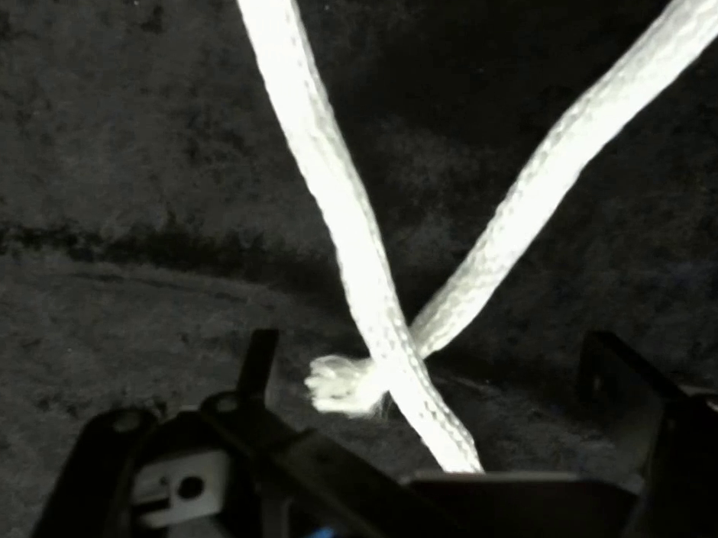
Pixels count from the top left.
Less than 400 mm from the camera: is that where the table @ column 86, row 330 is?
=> Yep
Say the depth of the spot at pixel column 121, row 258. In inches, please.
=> About 7.2 in
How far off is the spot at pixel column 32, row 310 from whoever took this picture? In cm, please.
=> About 19.1 cm
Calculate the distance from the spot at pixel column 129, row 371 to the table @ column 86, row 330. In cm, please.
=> About 2.2 cm
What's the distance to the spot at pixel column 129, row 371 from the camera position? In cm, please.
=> About 20.3 cm
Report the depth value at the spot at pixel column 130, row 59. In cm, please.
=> About 15.5 cm
